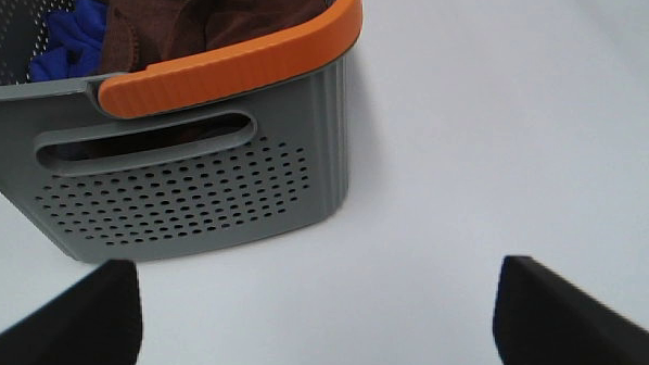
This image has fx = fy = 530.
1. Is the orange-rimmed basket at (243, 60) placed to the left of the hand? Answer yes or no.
yes
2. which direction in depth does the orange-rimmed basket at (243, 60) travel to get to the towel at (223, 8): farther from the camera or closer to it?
farther
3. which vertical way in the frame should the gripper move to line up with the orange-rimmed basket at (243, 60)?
up
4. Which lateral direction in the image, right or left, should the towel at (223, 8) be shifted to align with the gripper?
right
